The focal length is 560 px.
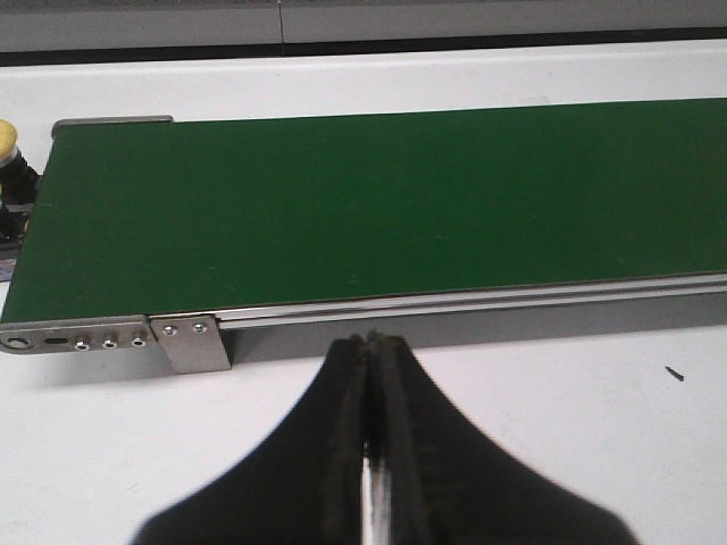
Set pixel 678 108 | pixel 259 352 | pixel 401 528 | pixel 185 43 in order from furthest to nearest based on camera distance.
pixel 185 43, pixel 678 108, pixel 259 352, pixel 401 528

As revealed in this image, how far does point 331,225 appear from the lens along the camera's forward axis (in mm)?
336

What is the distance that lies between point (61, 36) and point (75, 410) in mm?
355

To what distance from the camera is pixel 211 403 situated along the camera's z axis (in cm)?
33.9

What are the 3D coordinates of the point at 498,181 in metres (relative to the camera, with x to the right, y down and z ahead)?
(0.087, -0.043, 0.362)

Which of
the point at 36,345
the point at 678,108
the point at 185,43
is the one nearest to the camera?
the point at 36,345

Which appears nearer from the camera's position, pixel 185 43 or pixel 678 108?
pixel 678 108

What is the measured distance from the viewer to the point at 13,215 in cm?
36.0

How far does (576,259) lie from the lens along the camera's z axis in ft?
1.069

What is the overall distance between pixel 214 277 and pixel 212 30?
309mm

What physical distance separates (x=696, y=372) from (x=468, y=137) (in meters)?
0.214

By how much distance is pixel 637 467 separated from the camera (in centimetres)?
32.8

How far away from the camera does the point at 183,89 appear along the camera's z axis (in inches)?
19.87

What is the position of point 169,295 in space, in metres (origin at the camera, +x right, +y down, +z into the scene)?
(-0.105, 0.026, 0.302)

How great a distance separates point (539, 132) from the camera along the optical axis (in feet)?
1.279

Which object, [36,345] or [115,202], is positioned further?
[115,202]

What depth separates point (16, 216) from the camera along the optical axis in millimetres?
363

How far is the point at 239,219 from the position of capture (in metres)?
0.336

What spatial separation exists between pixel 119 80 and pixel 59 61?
64mm

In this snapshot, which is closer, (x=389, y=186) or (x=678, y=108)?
(x=389, y=186)

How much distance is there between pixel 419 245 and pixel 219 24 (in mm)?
324

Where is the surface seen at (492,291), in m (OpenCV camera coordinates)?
(0.072, 0.025, 0.313)

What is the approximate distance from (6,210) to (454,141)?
0.292m
